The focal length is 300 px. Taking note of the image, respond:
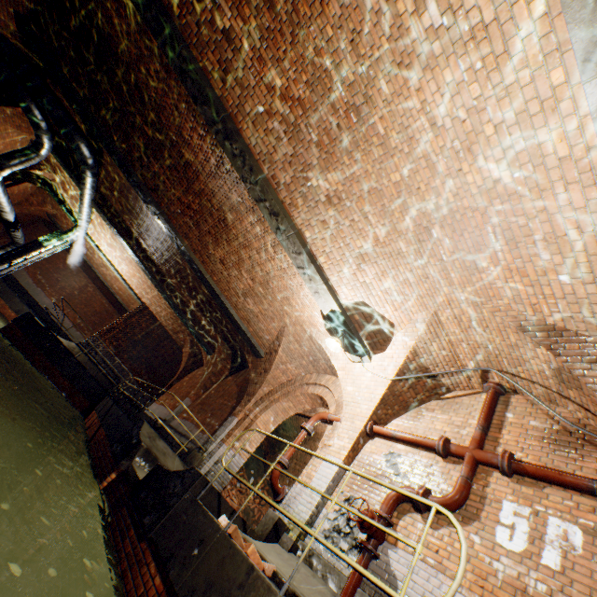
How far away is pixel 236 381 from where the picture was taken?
13.5 m

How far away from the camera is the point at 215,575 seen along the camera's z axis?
3176 millimetres

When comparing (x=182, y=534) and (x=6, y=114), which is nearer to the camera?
(x=182, y=534)

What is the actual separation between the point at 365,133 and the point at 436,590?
6.48m

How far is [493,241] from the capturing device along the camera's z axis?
4.32 metres

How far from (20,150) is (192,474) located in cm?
1364

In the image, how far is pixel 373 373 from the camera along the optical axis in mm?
7004

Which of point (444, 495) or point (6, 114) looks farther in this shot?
point (6, 114)

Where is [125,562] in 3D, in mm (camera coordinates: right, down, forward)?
(-2414, 3676, 4164)

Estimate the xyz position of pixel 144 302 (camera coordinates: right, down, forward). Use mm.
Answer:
(-9293, 253, 17969)

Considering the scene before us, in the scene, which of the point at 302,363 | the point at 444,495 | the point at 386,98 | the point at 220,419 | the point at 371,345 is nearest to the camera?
the point at 386,98

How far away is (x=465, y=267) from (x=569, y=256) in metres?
1.30

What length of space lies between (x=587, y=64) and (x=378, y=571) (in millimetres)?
6531

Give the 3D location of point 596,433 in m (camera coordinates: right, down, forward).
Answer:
(4.43, 2.00, 4.44)

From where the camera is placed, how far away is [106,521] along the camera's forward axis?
523cm

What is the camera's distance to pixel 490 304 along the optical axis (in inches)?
195

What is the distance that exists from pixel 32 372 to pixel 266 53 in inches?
604

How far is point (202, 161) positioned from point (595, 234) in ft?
24.7

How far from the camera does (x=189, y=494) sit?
4551mm

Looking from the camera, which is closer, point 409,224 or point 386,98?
point 386,98

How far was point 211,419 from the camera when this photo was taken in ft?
38.0

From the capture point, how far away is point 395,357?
6.62 metres

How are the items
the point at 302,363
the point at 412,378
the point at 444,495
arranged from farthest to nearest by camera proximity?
the point at 302,363 > the point at 412,378 > the point at 444,495
